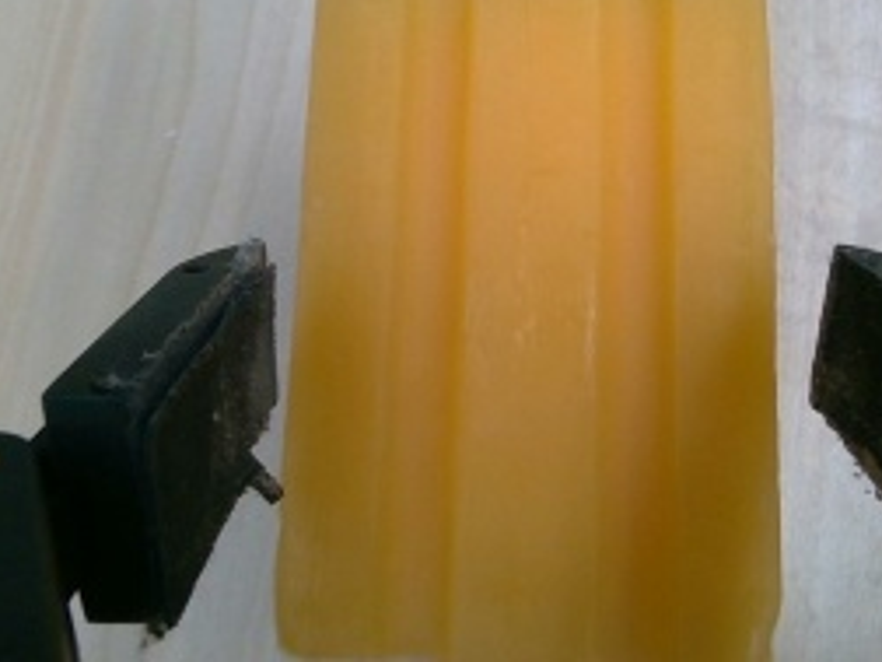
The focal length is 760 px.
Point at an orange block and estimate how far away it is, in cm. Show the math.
Location: (533, 295)
Opposite edges: (299, 302), (771, 302)
Size in pixels = 771 - 299 = 472 px
True size ≈ 6.9 cm
Depth = focal length × true size / size in pixels = 760 × 6.9 / 472 = 11.1 cm
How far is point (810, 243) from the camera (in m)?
0.194
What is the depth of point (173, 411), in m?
0.069
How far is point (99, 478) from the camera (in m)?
0.065
